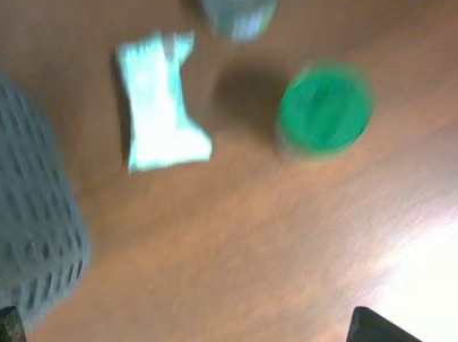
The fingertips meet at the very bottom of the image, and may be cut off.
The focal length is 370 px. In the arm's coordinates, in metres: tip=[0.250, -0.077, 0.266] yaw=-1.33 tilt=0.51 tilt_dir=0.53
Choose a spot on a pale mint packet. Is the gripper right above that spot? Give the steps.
Pale mint packet: at (161, 103)
Where the gripper would land: (232, 242)
Offset right in the image ≈ -0.065 m
Offset up in the image ≈ 0.132 m
Image right, in the arm's axes = (cos(yaw), sin(yaw)) = (cos(-1.33), sin(-1.33)) = (0.238, -0.971)
Image up, in the arm's axes = (-sin(yaw), cos(yaw)) = (0.971, 0.238)
Move = offset right * image right + offset up * image up = -0.065 * (0.238, -0.971) + 0.132 * (0.971, 0.238) = (0.113, 0.095) m
Target = tip + move = (0.250, -0.077) + (0.113, 0.095) = (0.363, 0.018) m
Distance to move = sqrt(0.113^2 + 0.095^2) = 0.148 m
Lined up (within 0.02 m)? 0.148 >= 0.02, so no
